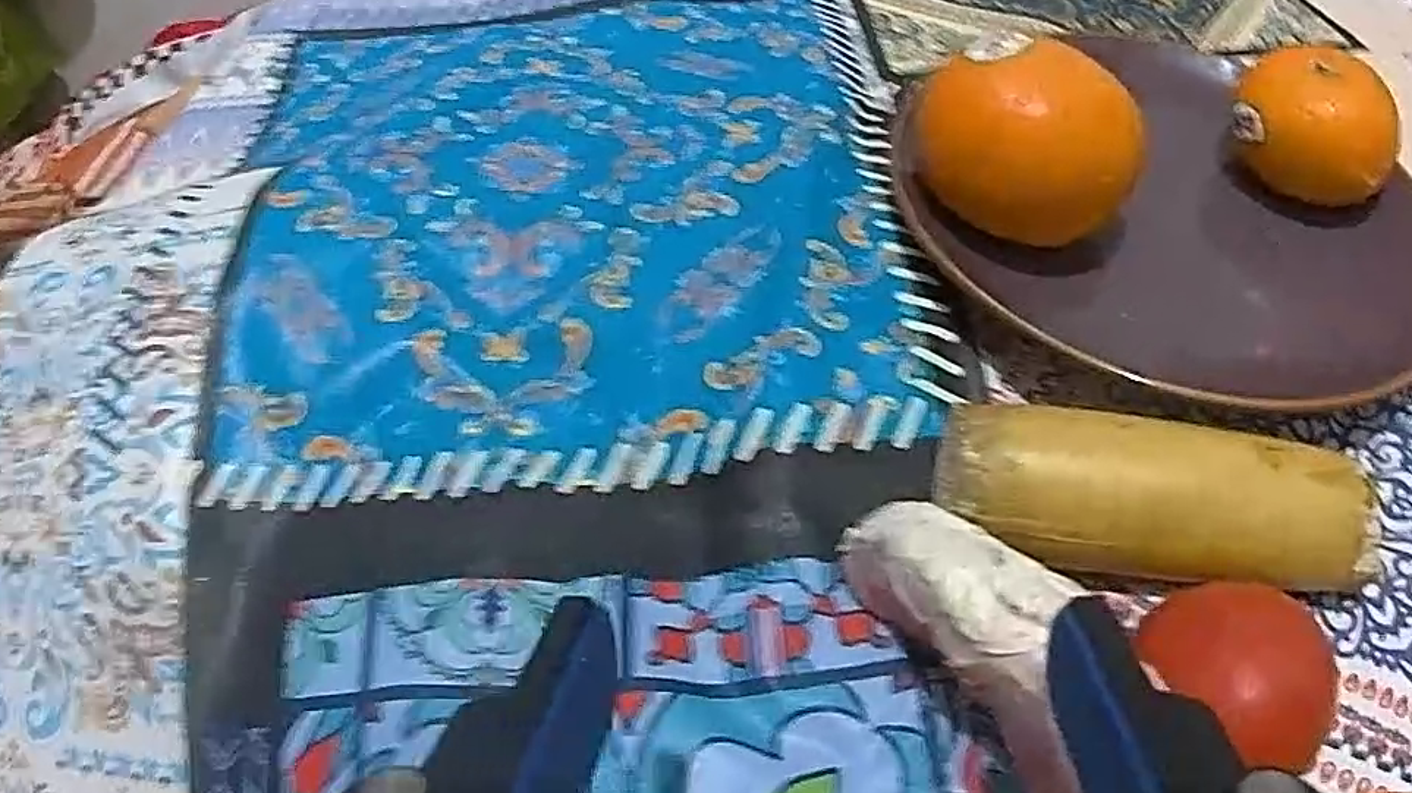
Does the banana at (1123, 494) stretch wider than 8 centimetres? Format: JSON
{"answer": false}

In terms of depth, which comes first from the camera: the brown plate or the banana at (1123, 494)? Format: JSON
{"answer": "banana"}

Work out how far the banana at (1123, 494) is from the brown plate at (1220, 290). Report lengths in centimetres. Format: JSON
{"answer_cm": 10.0}

